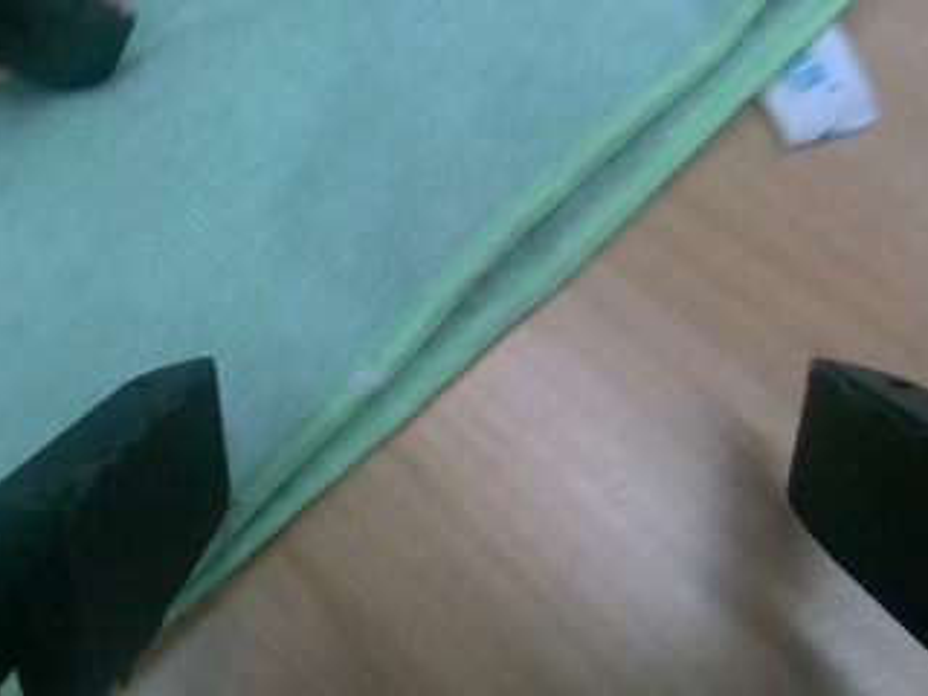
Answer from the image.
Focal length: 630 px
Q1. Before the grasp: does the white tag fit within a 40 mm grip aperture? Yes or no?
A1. Yes.

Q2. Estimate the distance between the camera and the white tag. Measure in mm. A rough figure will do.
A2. 136 mm.

